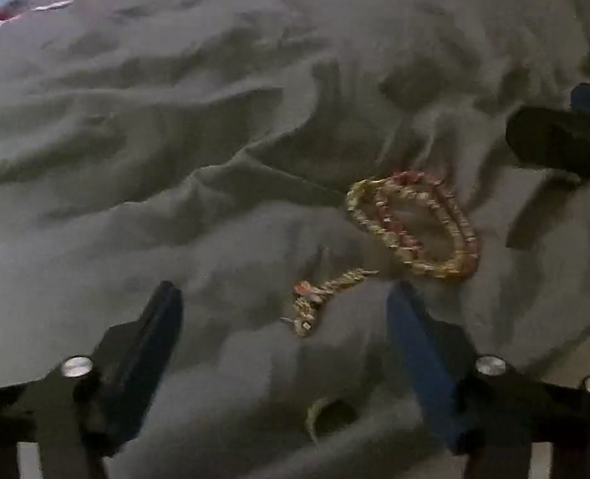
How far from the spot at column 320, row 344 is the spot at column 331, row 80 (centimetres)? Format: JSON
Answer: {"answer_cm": 15.5}
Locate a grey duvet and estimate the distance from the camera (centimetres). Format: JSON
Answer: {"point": [166, 129], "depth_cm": 19.5}
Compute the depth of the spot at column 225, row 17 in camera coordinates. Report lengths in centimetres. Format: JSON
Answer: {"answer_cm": 24.9}
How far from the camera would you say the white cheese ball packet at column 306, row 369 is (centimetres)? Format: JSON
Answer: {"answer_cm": null}
